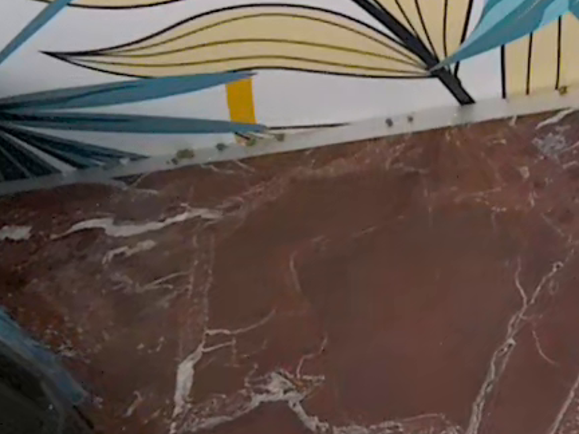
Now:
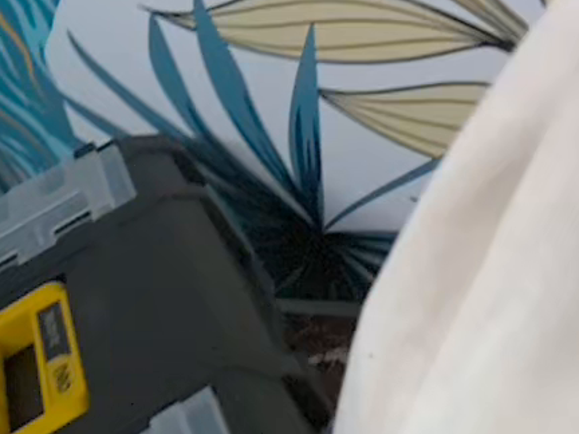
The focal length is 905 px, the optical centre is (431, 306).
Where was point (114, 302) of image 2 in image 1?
out of view
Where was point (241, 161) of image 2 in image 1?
out of view
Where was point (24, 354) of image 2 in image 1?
out of view
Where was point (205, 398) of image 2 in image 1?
out of view
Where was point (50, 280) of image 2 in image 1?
out of view
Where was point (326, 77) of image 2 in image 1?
out of view
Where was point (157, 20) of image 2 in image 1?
out of view
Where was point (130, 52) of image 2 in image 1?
out of view
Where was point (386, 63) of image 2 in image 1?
out of view
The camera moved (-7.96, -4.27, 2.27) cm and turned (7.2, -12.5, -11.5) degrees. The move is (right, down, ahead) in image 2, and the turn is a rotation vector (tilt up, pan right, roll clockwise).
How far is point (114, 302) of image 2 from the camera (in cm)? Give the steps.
Match in image 1: out of view, so can't triangulate
Depth by eye ≈ 46.8 cm
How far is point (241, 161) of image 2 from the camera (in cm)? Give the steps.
Match in image 1: out of view, so can't triangulate
Depth by eye ≈ 66.9 cm
